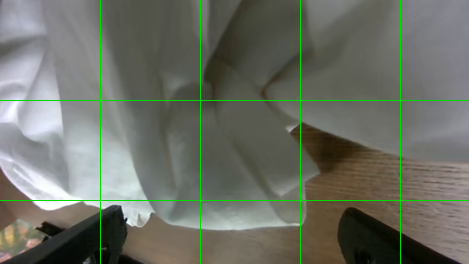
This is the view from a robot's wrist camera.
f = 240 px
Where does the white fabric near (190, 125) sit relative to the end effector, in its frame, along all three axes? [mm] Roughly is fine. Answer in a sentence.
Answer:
Your fingertips get to the white fabric near (190, 125) if you move the hand 16 mm left, 36 mm up and 10 mm forward.
